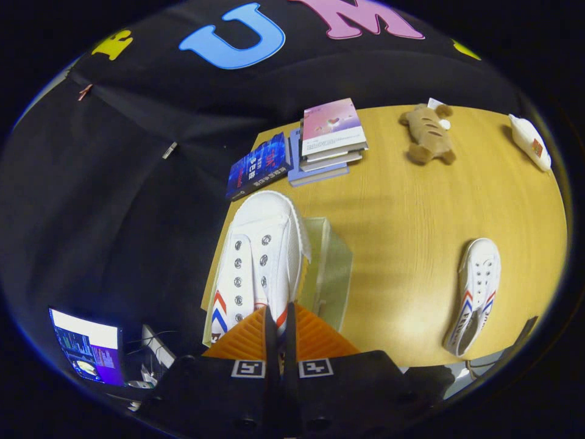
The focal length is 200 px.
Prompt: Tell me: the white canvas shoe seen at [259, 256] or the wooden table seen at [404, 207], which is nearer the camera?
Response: white canvas shoe

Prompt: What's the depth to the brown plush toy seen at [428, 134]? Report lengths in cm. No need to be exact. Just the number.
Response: 35

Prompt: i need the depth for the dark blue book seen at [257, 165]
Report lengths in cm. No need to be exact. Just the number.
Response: 61

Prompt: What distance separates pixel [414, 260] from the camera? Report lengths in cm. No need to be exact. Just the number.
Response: 33

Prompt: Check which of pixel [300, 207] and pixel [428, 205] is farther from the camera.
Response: pixel [300, 207]

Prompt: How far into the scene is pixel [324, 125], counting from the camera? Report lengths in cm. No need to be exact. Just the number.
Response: 49

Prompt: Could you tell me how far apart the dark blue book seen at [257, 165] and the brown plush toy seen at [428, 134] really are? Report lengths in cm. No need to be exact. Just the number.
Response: 50

